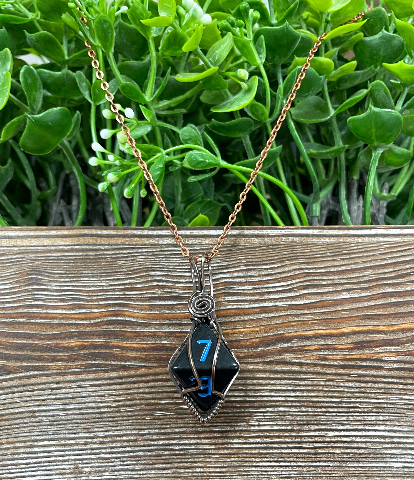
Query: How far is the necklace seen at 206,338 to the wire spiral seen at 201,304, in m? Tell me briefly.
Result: Estimated: 0.008 m.
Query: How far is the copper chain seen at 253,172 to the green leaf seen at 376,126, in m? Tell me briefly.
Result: Estimated: 0.034 m.
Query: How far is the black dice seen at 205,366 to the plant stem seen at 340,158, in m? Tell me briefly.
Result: Estimated: 0.072 m.
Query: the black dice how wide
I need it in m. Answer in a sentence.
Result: That'd be about 0.016 m.
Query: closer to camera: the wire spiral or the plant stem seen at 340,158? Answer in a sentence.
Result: That would be the wire spiral.
